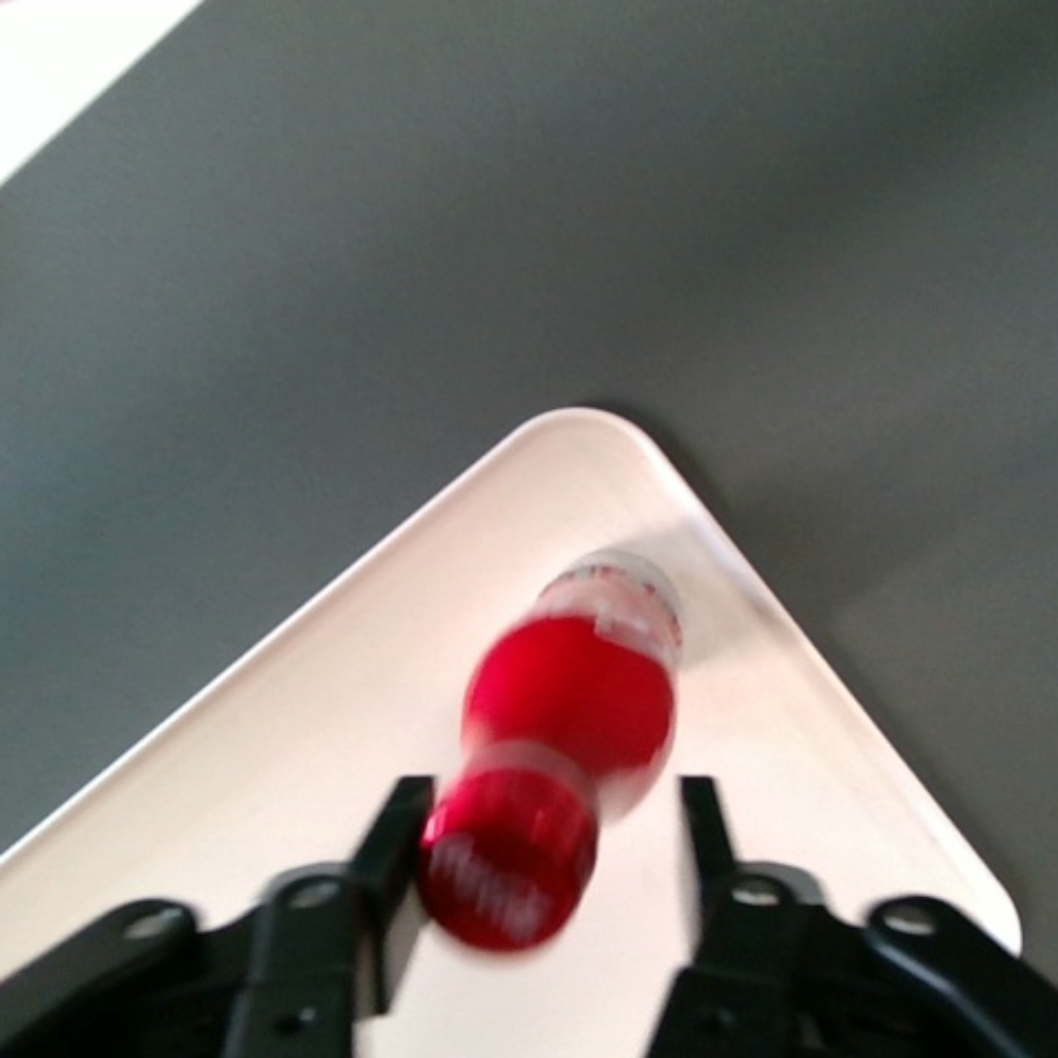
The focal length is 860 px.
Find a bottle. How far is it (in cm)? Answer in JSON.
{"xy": [572, 711], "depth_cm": 16.6}
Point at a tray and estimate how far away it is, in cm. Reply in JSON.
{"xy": [279, 751], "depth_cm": 32.0}
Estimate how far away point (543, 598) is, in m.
0.234
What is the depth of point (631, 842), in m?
0.313
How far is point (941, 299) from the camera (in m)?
0.287
